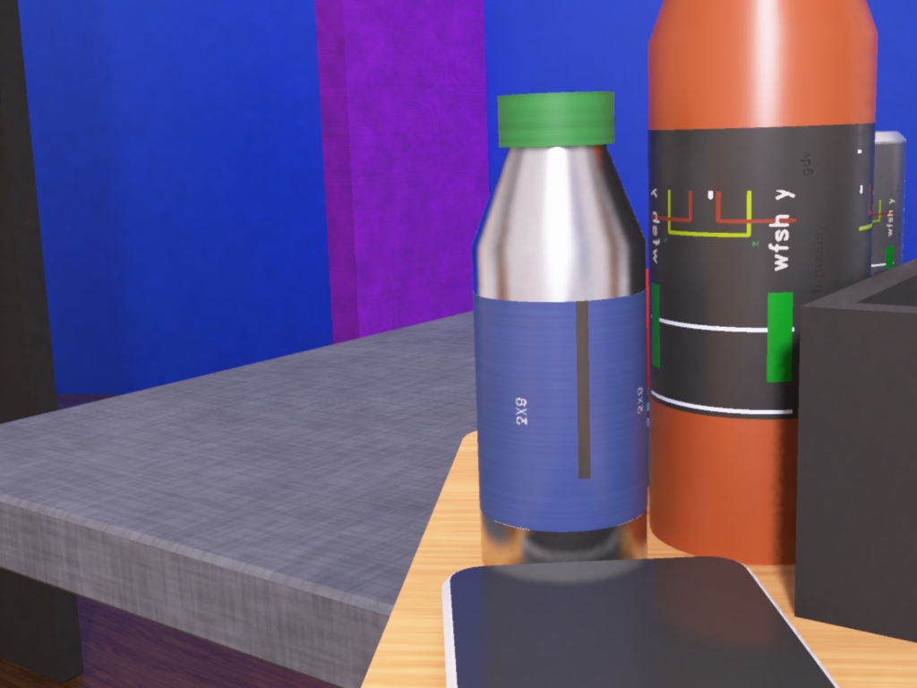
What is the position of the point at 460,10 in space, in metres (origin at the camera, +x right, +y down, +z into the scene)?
(0.005, -0.797, 2.806)

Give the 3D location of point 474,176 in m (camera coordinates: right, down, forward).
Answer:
(0.039, -0.413, 2.904)

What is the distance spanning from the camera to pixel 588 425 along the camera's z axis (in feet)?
0.97

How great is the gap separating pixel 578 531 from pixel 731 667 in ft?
0.23

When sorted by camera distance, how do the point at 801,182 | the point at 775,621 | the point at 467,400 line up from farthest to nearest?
the point at 467,400 > the point at 801,182 > the point at 775,621

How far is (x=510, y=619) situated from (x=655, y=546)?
0.259 feet

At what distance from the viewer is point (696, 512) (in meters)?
0.32

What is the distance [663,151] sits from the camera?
1.025 ft

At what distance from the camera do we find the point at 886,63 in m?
2.94

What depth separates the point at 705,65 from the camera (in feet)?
0.97

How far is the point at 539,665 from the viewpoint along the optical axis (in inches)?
9.52

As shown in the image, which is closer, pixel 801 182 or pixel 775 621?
pixel 775 621

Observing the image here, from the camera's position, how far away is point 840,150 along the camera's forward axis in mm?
297

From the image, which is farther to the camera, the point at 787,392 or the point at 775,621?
the point at 787,392

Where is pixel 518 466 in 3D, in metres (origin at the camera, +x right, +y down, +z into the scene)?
(0.015, 0.031, 0.301)

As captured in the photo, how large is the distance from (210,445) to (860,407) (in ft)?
0.89

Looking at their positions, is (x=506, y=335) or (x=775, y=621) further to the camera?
(x=506, y=335)

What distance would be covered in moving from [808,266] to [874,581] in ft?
0.26

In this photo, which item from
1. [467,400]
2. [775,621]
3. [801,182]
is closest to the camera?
[775,621]

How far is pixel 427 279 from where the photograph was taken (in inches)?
109.93

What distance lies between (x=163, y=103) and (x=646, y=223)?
54.82 inches

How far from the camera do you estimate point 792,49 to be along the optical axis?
28.9 cm

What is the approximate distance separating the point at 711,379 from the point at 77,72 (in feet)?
10.96
